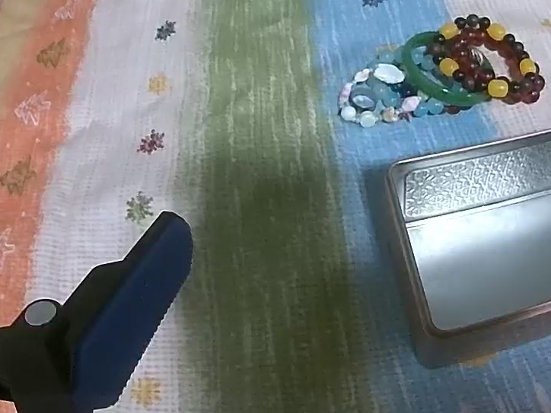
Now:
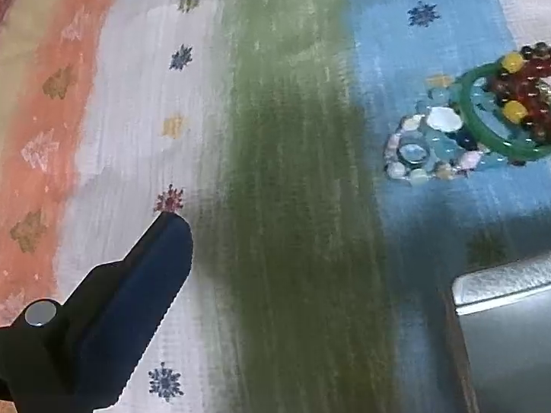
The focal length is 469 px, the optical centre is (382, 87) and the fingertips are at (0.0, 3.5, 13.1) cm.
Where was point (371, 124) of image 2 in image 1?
[328, 80]
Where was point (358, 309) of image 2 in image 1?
[316, 224]
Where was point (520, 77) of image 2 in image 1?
[454, 41]
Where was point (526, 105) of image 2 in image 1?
[458, 61]
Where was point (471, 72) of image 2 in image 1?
[413, 39]
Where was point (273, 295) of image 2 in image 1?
[242, 214]
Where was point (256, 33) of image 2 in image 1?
[231, 13]
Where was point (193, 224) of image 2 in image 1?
[174, 162]
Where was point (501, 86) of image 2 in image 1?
[438, 48]
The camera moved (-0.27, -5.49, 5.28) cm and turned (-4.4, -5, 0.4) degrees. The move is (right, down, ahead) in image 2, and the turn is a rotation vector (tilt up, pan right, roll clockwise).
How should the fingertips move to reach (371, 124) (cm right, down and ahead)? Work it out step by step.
Same point in image 1: (328, 80)
Lens distortion: small
With the camera's turn undone = (328, 80) rotated by (4.4, 5, -0.4) degrees = (369, 44)
Parallax in y = 44 - 124 = -80 px
Pixels from centre = 44 - 87 = -43 px
Depth = (focal length * move down - pixels from centre * move ahead) / parallax = (469 * (-5.49) - (-43) * 5.28) / (-80) = (-2574.81 - (-227.04)) / (-80) = -2347.77 / (-80) = 29.3 cm
Right of the camera = (x - centre x) * depth / focal length = (371 - 382) * 29.3 / 469 = -0.7 cm
Down from the camera = (y - centre y) * depth / focal length = (124 - 87) * 29.3 / 469 = 2.3 cm
From the fingertips = (right, down, depth) - fingertips = (-0.7, 2.3, 29.3) - (0.0, 3.5, 13.1) = (-0.7, -1.2, 16.2) cm
Would closing now pinch that exact spot? no
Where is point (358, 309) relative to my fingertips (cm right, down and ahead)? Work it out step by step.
Same point in image 1: (316, 224)
Lens distortion: too large to triangulate
Estimated depth ≈ 22.5 cm
Right of the camera ≈ -1.2 cm
Down from the camera ≈ 11.6 cm
From the fingertips = (right, down, depth) - fingertips = (-1.2, 11.6, 22.5) - (0.0, 3.5, 13.1) = (-1.2, 8.1, 9.4) cm
Would closing now pinch that exact spot? no
